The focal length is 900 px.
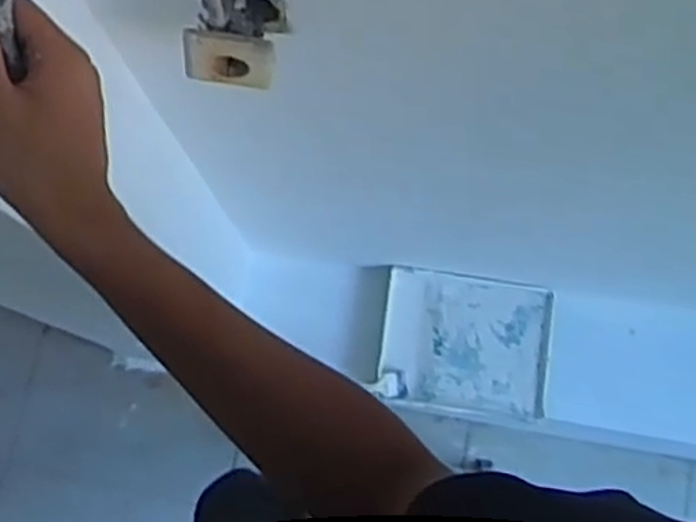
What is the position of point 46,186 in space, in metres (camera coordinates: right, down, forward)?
(-0.147, -0.036, 0.442)

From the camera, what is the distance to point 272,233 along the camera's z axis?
190.0cm

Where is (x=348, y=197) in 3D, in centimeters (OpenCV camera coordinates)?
(0.2, -13.0, 184.6)

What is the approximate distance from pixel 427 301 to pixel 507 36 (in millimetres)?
638

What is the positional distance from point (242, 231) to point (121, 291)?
1.44 metres

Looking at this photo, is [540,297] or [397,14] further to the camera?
[540,297]

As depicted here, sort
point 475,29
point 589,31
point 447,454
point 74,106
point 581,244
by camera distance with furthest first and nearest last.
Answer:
1. point 447,454
2. point 581,244
3. point 475,29
4. point 589,31
5. point 74,106

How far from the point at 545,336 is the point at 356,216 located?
46.3 centimetres

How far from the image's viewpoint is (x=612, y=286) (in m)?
1.80

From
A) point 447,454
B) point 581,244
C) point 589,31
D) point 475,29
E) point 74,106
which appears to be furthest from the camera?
point 447,454

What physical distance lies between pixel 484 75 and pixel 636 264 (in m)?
0.50

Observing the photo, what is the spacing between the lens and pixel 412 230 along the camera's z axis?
6.064 ft

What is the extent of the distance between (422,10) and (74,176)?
116.8cm

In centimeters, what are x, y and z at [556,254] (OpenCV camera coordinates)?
(42.3, -1.2, 181.5)

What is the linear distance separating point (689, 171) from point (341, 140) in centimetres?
66.7

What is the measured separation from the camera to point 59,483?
2351 millimetres

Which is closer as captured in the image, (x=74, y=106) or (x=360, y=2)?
(x=74, y=106)

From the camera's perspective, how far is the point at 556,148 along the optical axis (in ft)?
5.12

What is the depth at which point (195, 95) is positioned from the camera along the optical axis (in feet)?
5.75

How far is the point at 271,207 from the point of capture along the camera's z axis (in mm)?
1879

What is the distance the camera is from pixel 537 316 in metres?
1.86

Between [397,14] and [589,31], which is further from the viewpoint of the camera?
[397,14]

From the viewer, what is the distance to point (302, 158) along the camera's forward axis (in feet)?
5.99
